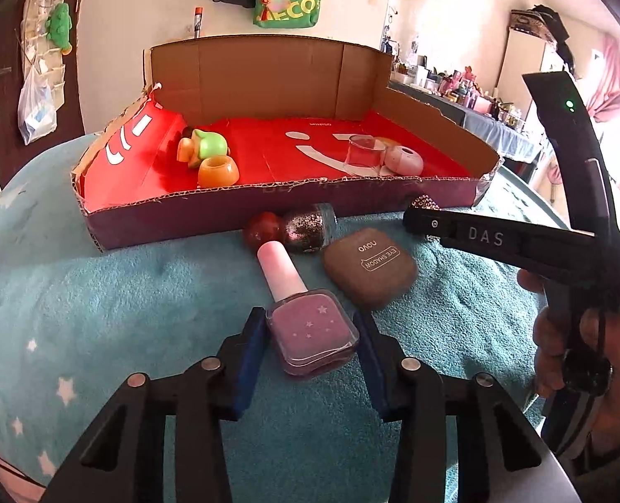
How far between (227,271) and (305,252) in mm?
50

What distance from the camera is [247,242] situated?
15.2cm

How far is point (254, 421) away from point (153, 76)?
0.397m

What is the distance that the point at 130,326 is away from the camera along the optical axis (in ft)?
0.351

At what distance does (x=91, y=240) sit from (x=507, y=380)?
0.981 feet

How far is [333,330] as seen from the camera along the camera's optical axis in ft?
0.333

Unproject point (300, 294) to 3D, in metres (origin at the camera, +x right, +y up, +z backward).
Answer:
(-0.004, -0.019, -0.116)

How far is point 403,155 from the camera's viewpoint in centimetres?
24.6

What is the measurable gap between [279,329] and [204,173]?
0.498 feet

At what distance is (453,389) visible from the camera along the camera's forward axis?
2.60 inches

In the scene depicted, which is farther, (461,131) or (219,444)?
(461,131)

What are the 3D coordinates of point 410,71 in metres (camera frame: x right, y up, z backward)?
(0.638, 1.139, -1.239)

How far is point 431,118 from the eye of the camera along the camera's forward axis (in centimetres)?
26.9

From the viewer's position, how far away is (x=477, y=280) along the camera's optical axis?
16.4cm

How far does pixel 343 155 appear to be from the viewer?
27.6cm

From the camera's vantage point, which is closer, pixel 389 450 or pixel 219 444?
pixel 219 444

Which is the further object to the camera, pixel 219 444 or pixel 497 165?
pixel 497 165

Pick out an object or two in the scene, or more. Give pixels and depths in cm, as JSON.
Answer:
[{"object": "pink square nail polish bottle", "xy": [311, 333], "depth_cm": 10.0}, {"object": "teal plush blanket", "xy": [103, 299], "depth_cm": 11.4}]
